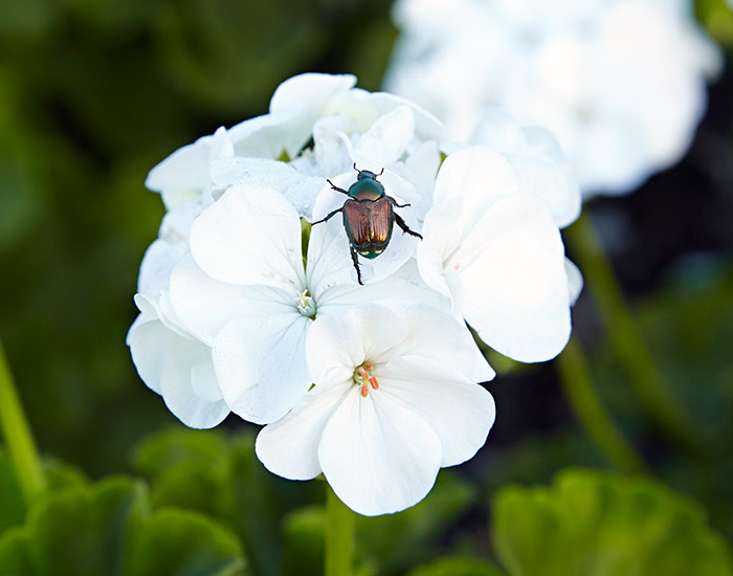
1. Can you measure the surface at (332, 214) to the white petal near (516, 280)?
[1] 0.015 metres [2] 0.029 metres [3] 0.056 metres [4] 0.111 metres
2
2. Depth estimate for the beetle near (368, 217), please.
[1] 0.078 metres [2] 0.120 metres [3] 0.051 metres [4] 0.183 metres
4
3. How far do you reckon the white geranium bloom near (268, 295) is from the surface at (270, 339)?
0.009 metres.
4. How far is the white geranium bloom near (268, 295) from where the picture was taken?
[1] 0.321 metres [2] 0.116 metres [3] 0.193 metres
3
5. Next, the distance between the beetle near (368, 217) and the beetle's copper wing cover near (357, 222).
0.002 metres.
